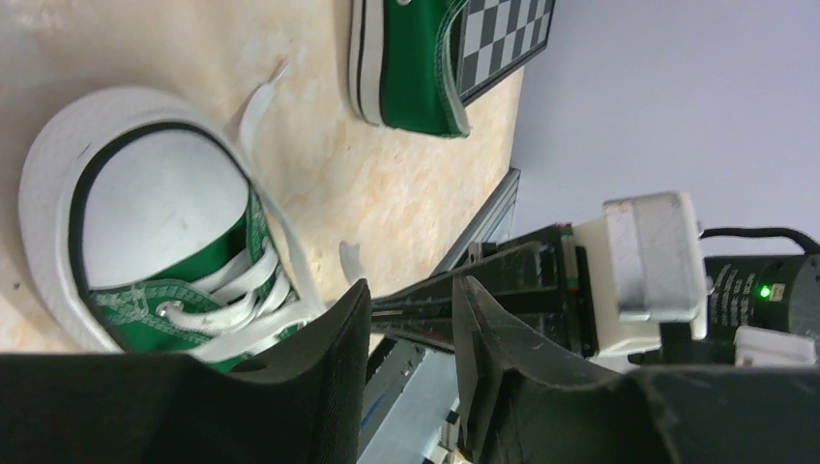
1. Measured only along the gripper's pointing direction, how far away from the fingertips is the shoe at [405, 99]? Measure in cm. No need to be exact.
16
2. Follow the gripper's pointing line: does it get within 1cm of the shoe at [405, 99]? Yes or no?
no
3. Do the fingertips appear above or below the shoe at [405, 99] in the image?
below
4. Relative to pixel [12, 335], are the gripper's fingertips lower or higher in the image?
higher
